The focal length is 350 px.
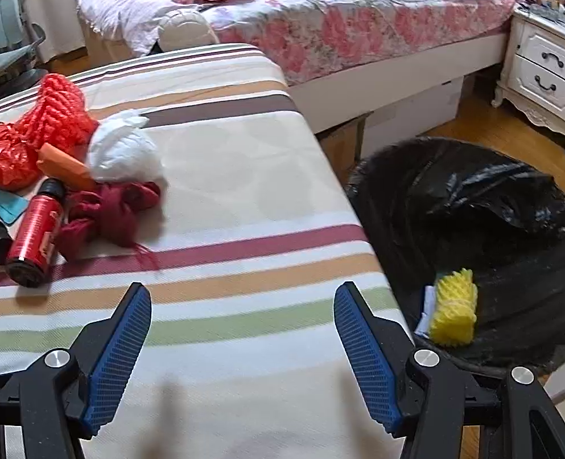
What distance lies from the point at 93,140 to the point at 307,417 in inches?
6.66

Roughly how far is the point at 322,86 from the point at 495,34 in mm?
1093

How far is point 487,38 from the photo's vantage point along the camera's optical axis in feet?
3.855

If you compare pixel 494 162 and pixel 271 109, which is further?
pixel 494 162

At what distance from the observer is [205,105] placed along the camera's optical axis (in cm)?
27.0

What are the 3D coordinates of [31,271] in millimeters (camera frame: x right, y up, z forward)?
(-123, -24, 141)

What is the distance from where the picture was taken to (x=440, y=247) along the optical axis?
387 millimetres

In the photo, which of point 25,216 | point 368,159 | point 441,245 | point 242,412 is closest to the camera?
point 242,412

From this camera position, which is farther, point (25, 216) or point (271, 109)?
point (271, 109)

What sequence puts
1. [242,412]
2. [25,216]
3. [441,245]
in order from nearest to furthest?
1. [242,412]
2. [25,216]
3. [441,245]

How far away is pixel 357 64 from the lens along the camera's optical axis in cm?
84.4

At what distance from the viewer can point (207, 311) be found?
0.149 m

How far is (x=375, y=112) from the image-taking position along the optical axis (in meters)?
1.086

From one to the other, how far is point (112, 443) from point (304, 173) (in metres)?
0.177

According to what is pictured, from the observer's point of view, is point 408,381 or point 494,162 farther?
point 494,162

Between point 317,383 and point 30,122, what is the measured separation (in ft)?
0.821

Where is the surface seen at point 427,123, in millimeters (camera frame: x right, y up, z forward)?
(608, 423, 1320)

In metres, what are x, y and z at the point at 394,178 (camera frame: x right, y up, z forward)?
(0.119, 0.052, 0.355)

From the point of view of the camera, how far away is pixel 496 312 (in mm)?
313

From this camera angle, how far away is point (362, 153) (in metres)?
1.200

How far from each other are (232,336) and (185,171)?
11.6cm

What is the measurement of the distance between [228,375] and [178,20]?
555 mm

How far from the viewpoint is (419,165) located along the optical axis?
14.28 inches
